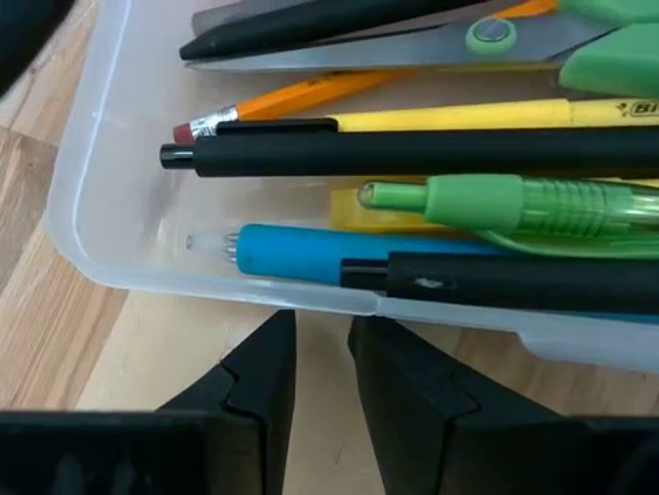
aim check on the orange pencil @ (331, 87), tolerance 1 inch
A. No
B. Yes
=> A. No
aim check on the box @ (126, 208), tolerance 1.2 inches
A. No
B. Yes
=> A. No
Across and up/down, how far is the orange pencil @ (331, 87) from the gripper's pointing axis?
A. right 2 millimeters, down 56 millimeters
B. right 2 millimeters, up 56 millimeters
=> B. right 2 millimeters, up 56 millimeters
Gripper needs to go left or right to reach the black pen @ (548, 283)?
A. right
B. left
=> A. right
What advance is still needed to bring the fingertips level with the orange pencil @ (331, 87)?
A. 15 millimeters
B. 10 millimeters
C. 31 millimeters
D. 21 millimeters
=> C. 31 millimeters
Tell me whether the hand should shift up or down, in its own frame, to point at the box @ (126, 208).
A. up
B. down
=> A. up
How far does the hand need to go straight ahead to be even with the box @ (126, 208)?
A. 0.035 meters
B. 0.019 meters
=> A. 0.035 meters
